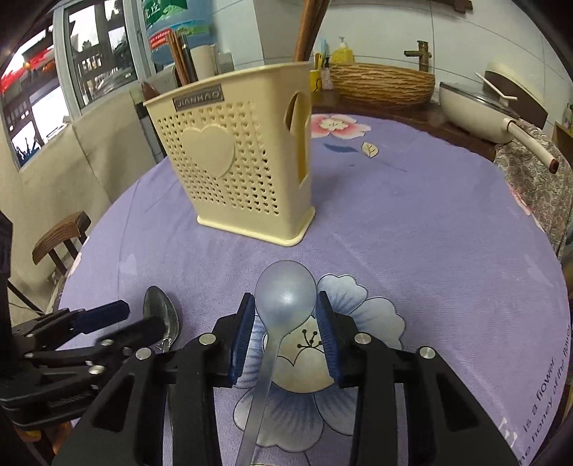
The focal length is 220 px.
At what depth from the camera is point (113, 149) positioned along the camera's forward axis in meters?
0.667

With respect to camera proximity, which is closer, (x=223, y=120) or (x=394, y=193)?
(x=223, y=120)

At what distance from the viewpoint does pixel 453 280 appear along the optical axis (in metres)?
0.149

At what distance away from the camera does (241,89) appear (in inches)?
4.29

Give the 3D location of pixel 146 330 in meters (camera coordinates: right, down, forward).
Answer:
(-0.089, 0.057, 0.112)

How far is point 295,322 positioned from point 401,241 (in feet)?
0.444

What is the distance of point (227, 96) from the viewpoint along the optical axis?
0.378ft

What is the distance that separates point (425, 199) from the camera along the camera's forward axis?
0.740ft

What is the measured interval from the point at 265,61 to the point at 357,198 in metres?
0.740

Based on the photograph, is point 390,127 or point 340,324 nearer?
point 340,324

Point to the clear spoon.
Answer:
[284,295]

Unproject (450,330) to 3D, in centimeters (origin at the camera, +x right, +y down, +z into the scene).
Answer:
(12.4, 6.7, 12.2)

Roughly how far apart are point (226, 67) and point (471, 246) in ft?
3.159

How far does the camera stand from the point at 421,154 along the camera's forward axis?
0.998 ft

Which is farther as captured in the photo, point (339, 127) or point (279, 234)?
point (339, 127)

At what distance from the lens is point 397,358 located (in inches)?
2.58

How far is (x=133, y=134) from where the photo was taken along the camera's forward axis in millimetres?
721

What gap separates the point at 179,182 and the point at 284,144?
265 mm
